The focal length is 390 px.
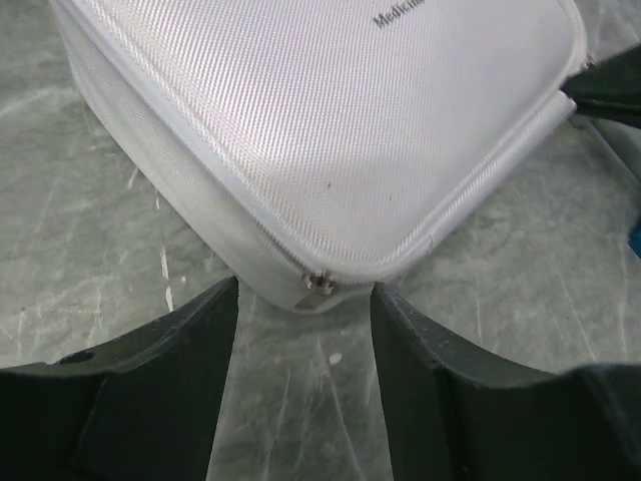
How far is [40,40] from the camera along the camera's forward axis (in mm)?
222

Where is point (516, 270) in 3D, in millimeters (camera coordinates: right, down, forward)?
(148, 20, 292)

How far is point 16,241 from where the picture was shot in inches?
7.51

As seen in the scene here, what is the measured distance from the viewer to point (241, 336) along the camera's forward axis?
21.4cm

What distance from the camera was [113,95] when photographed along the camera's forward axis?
0.169 metres

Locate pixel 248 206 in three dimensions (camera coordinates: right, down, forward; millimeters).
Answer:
(-25, -13, 142)

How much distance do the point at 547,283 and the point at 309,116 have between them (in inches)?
9.60

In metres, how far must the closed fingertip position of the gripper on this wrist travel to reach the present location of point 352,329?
0.097

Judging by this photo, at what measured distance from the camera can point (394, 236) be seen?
15.7 centimetres

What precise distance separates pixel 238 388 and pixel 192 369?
0.118 m

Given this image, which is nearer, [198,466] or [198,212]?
[198,466]

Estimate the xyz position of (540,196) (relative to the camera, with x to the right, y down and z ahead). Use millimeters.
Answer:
(184, -38, 323)

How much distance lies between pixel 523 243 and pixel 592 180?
0.117 m

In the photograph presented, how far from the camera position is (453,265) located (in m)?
0.274

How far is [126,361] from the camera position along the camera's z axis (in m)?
0.074

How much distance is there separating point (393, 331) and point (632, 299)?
332 mm

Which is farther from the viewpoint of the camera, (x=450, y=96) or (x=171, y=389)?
(x=450, y=96)

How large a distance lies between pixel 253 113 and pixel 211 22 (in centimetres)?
4.2

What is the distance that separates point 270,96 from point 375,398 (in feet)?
0.572

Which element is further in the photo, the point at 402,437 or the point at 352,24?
the point at 352,24

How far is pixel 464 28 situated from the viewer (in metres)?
0.200

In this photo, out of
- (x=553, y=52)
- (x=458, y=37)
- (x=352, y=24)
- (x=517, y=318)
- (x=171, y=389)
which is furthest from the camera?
(x=517, y=318)

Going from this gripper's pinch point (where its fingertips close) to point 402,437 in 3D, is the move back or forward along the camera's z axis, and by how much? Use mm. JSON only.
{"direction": "back", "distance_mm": 56}

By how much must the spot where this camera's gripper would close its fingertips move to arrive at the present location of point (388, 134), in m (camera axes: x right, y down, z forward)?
(0.035, -0.064, 0.017)

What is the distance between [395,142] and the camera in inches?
6.56

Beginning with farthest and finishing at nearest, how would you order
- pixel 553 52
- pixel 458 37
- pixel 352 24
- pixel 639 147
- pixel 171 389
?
pixel 639 147 → pixel 553 52 → pixel 458 37 → pixel 352 24 → pixel 171 389

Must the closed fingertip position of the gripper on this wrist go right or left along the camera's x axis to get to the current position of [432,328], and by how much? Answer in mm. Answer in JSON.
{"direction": "right", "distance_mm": 34}
